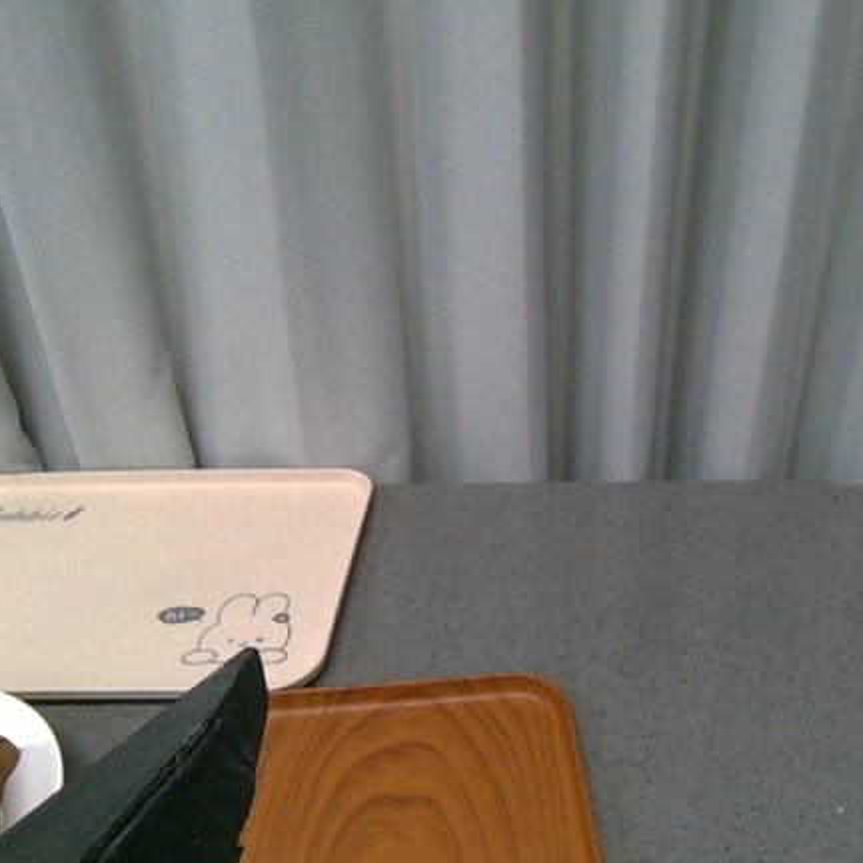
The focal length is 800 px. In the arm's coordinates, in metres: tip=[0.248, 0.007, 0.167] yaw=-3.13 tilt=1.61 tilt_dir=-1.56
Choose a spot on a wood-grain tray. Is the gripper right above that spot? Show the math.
Wood-grain tray: pixel (420, 824)
Where the gripper would land: below the picture
Offset right in the picture: about -0.065 m
Offset up in the picture: about 0.203 m
Picture right, in the arm's axes = (cos(yaw), sin(yaw)) = (cos(-3.13), sin(-3.13)) = (-1.000, -0.012)
Picture up, in the arm's axes = (-sin(yaw), cos(yaw)) = (0.012, -1.000)
Move = offset right * picture right + offset up * picture up = -0.065 * (-1.000, -0.012) + 0.203 * (0.012, -1.000) = (0.067, -0.202) m
New position = tip + move = (0.248, 0.007) + (0.067, -0.202) = (0.315, -0.195) m
Distance to move = sqrt(0.067^2 + (-0.202)^2) = 0.213 m
Lined up (within 0.02 m)? 0.213 >= 0.02, so no
